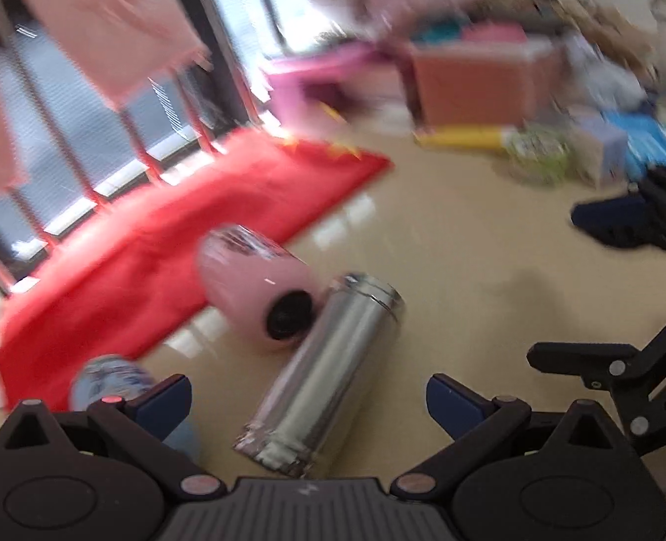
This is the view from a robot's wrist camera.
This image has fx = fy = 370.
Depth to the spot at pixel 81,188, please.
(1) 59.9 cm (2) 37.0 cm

1

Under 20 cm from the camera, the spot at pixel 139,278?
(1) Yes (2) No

2

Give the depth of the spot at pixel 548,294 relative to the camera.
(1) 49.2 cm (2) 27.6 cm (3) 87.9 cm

2

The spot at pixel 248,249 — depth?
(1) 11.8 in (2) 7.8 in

1

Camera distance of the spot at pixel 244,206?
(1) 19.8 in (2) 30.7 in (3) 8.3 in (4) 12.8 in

1

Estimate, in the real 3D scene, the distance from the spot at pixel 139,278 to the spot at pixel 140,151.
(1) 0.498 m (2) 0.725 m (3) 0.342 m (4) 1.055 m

3

